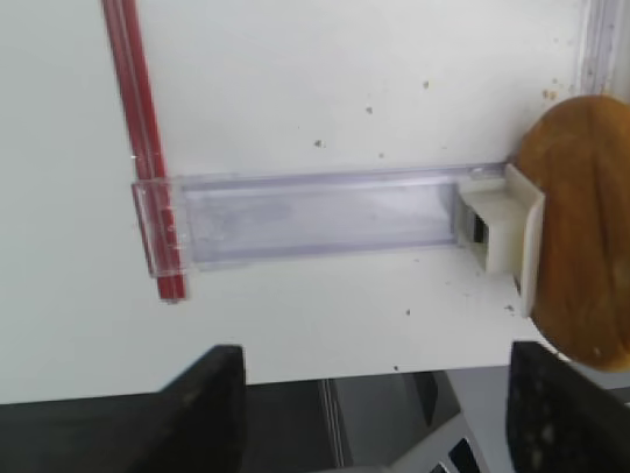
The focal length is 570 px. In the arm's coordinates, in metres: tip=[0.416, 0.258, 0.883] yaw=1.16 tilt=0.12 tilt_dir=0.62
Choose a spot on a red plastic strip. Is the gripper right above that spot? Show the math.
Red plastic strip: pixel (148, 145)
Spot straight below the gripper: (342, 199)
Gap right in the picture ≈ -0.069 m
Gap up in the picture ≈ 0.023 m
Picture right, in the arm's axes = (cos(yaw), sin(yaw)) = (cos(1.16), sin(1.16)) = (0.399, 0.917)
Picture up, in the arm's axes = (-sin(yaw), cos(yaw)) = (-0.917, 0.399)
Move = gap right × picture right + gap up × picture up = -0.069 × (0.399, 0.917) + 0.023 × (-0.917, 0.399) = (-0.049, -0.054) m
New position = tip + move = (0.416, 0.258) + (-0.049, -0.054) = (0.367, 0.204) m
Length of the move = √((-0.049)² + (-0.054)²) = 0.073 m
Lined up (within 0.02 m)? 0.073 ≥ 0.02, so no
